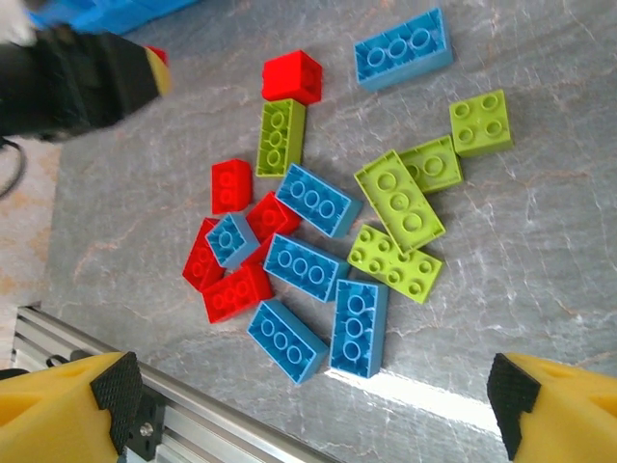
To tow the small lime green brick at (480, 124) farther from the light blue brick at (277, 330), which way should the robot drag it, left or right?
Right.

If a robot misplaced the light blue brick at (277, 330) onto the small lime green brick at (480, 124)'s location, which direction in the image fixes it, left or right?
Left.

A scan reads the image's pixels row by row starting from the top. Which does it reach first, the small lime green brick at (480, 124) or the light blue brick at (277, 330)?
The small lime green brick.

